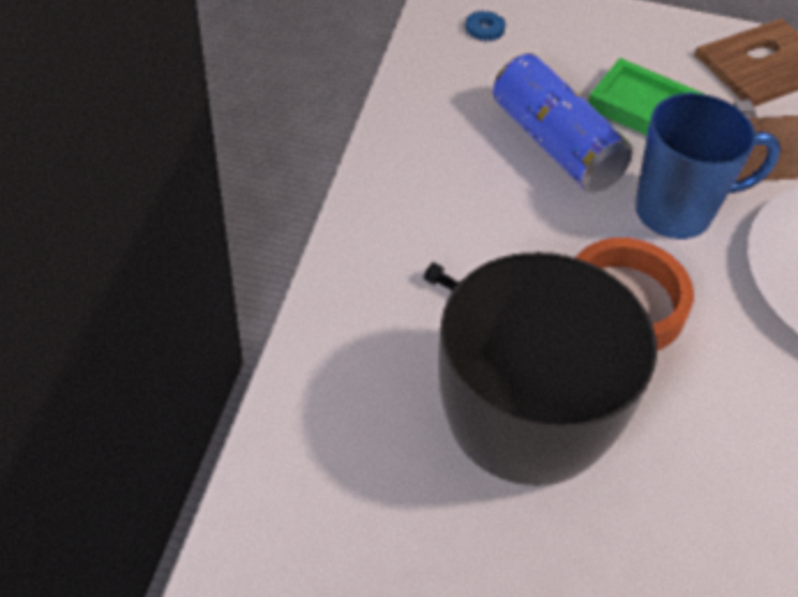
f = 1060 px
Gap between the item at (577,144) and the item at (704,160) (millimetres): 12
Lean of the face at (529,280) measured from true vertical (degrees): 3
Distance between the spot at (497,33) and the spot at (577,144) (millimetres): 196
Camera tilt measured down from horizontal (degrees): 52
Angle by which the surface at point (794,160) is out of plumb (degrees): 12
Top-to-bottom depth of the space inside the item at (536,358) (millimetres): 90
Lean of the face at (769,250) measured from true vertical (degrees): 77
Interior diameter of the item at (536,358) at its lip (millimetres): 135
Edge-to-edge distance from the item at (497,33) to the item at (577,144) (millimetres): 76
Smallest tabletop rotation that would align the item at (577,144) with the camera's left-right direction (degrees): 57
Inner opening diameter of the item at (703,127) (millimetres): 77
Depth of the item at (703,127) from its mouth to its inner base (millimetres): 89
